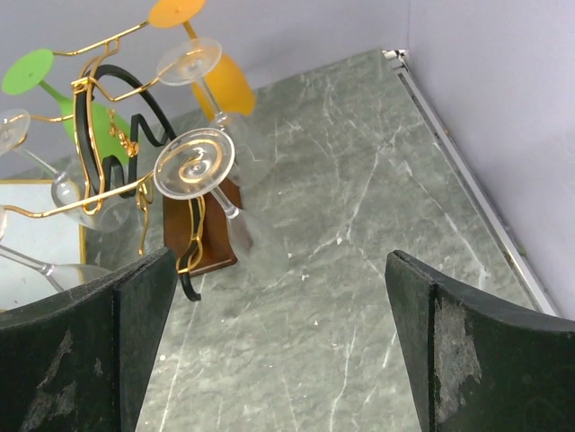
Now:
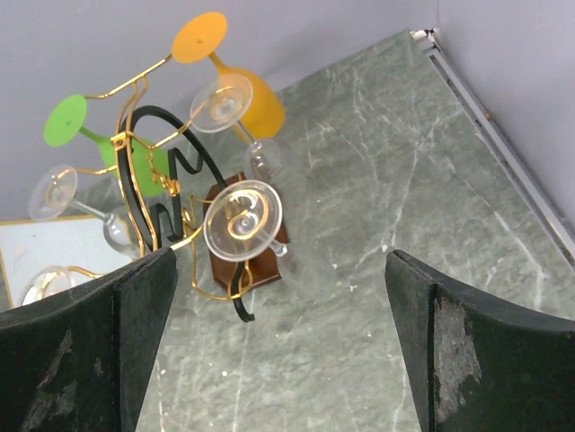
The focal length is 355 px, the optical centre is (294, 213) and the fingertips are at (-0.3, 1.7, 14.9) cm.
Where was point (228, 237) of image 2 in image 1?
[178, 179]
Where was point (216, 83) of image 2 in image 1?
[187, 45]
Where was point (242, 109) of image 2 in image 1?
[208, 68]
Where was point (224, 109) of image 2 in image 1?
[191, 68]
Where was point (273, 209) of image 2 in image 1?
[226, 154]
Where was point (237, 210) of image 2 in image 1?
[190, 156]
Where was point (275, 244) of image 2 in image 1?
[226, 202]
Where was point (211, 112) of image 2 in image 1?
[179, 69]
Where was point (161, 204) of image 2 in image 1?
[115, 157]
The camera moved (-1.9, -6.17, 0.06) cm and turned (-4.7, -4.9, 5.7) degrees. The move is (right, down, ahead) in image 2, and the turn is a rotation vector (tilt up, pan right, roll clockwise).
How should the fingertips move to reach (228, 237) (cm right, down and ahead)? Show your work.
In image 1: (178, 179)
Lens distortion: small
Without the rotation = (178, 179) rotated by (4.7, 4.9, -5.7) degrees = (206, 161)
Parallax in y = 161 − 237 = -76 px
Pixels from centre = 161 − 213 = -52 px
Depth = (focal length × move down − pixels from centre × move ahead) ÷ parallax = (355 × (-6.17) − (-52) × 0.06) ÷ (-76) = (-2190.35 − (-3.12)) ÷ (-76) = -2187.23 ÷ (-76) = 28.8 cm
Right of the camera = (x − centre x) × depth ÷ focal length = (228 − 294) × 28.8 ÷ 355 = -5.4 cm
Down from the camera = (y − centre y) × depth ÷ focal length = (237 − 213) × 28.8 ÷ 355 = 1.9 cm
Offset = (right, down, depth) − fingertips = (-5.4, 1.9, 28.8) − (-0.3, 1.7, 14.9) = (-5.1, 0.2, 13.9) cm
Between the fingers? no
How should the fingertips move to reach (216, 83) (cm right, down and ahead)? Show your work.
In image 1: (187, 45)
Lens distortion: small
Without the rotation = (187, 45) rotated by (4.7, 4.9, -5.7) degrees = (198, 23)
Parallax in y = 23 − 83 = -60 px
Pixels from centre = 23 − 213 = -190 px
Depth = (focal length × move down − pixels from centre × move ahead) ÷ parallax = (355 × (-6.17) − (-190) × 0.06) ÷ (-60) = (-2190.35 − (-11.4)) ÷ (-60) = -2178.95 ÷ (-60) = 36.3 cm
Right of the camera = (x − centre x) × depth ÷ focal length = (216 − 294) × 36.3 ÷ 355 = -8.0 cm
Down from the camera = (y − centre y) × depth ÷ focal length = (83 − 213) × 36.3 ÷ 355 = -13.3 cm
Offset = (right, down, depth) − fingertips = (-8.0, -13.3, 36.3) − (-0.3, 1.7, 14.9) = (-7.7, -15.0, 21.4) cm
Between the fingers? no
